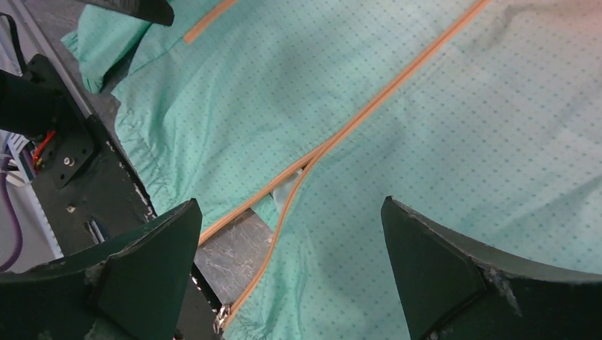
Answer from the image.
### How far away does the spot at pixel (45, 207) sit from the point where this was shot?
Roughly 0.358 metres.

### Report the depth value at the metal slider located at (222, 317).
Roughly 0.262 metres.

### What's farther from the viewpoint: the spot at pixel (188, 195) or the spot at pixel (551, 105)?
The spot at pixel (188, 195).

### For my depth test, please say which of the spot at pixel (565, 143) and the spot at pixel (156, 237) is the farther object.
The spot at pixel (565, 143).

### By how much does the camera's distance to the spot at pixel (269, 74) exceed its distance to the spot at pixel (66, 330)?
Roughly 0.217 metres.

